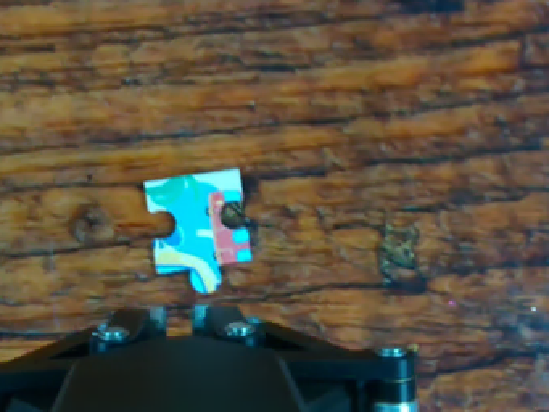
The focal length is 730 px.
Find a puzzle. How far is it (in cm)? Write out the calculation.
Pixel: (205, 245)
Edge pixels: (192, 176), (207, 292)
Size in the image = sqrt((207 - 192)**2 + (292 - 176)**2) = 117 px
True size ~ 5.1 cm
Distance from the camera = focal length * true size / size in the image = 730 * 5.1 / 117 = 31.8 cm
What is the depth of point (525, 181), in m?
0.318
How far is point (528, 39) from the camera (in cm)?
31.5
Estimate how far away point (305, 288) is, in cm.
31.7
